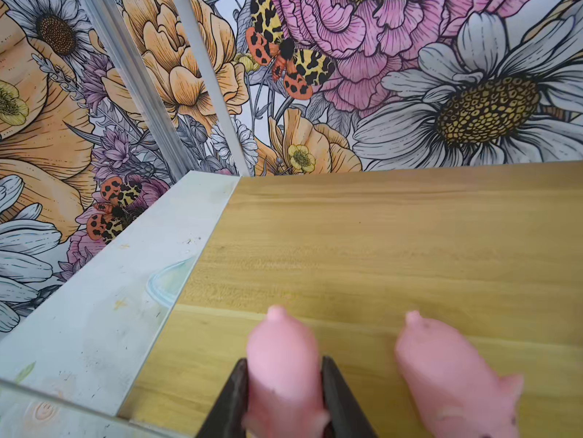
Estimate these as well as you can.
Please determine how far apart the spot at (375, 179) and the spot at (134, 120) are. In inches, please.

They're about 23.0 in apart.

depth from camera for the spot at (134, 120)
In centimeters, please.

Roughly 56.2 cm.

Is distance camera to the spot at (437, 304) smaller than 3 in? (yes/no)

no

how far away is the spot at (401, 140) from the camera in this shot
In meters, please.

Approximately 0.405 m.

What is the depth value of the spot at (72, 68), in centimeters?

45.2 cm or so.

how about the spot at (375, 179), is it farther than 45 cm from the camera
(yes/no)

no

